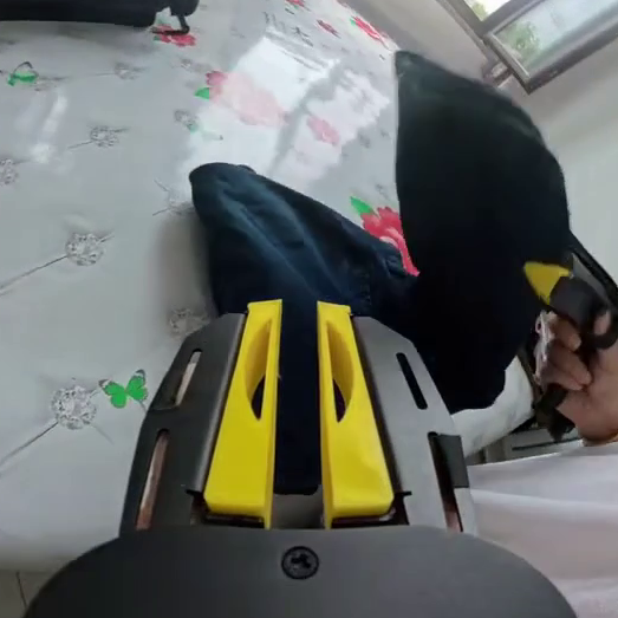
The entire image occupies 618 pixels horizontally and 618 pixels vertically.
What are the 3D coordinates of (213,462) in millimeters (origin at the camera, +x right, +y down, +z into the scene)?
(-22, 35, 69)

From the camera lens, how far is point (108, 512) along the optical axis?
20.9 cm

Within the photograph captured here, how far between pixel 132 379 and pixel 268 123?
47.5 centimetres

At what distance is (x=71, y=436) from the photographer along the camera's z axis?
21.8 cm

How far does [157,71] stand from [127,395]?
0.485 meters

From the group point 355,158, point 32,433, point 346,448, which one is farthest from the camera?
point 355,158

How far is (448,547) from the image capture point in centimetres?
4.8

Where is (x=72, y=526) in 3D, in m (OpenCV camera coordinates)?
(-0.186, 0.171, 0.189)

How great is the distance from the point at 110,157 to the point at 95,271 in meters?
0.151

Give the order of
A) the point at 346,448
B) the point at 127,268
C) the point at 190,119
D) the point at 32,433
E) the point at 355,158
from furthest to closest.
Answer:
the point at 355,158 → the point at 190,119 → the point at 127,268 → the point at 32,433 → the point at 346,448

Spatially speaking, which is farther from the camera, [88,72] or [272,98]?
[272,98]

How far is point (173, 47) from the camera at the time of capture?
1.499ft

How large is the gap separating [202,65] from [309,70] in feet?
1.113

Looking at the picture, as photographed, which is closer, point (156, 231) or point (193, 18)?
point (156, 231)

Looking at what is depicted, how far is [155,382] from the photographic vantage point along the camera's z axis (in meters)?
0.279

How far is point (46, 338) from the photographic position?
23.2 cm

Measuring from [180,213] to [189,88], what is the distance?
0.852 feet

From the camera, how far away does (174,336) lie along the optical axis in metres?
0.308

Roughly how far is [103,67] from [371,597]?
1.961ft

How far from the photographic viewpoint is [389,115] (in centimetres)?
90.4

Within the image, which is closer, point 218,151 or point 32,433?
point 32,433

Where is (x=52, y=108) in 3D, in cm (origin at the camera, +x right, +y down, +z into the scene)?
(-31.9, -24.7, 29.3)

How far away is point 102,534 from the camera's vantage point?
0.651 feet
